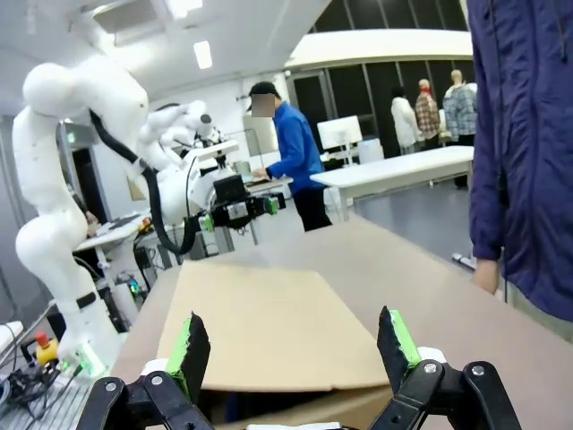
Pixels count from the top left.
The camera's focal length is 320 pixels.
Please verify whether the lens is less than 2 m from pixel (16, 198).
No
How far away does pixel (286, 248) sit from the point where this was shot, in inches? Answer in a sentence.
The range from the camera to pixel (286, 248) is 33.1 in.
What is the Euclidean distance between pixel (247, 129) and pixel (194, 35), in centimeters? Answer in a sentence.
Going straight from pixel (247, 129) to pixel (194, 35) covers 262.7 cm.
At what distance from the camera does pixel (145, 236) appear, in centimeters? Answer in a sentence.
Pixel (145, 236) sits 201.8 cm from the camera.
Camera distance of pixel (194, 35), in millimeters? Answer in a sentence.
Measured from the camera, pixel (194, 35) is 3179 mm away.
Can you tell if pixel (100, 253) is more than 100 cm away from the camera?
Yes
